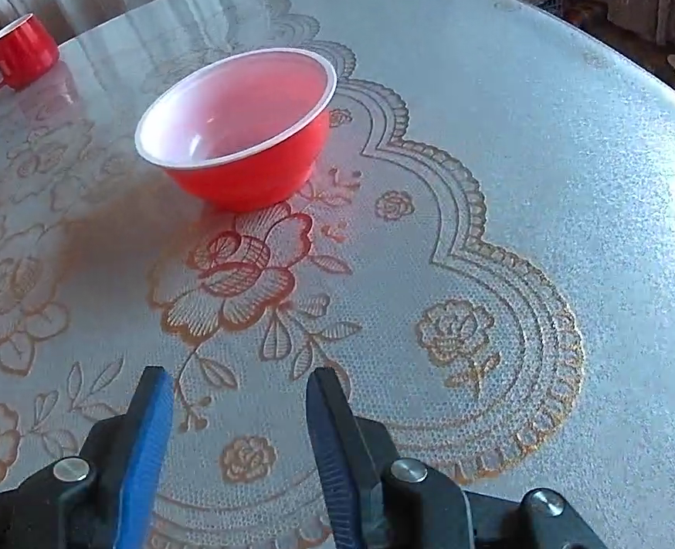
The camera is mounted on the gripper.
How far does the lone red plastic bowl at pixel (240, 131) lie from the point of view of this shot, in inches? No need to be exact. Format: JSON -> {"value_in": 11}
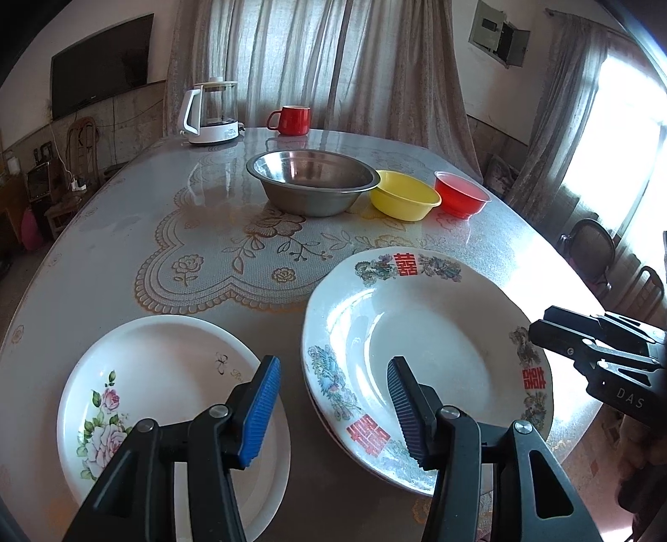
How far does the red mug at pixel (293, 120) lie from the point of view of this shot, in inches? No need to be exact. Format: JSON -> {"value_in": 25}
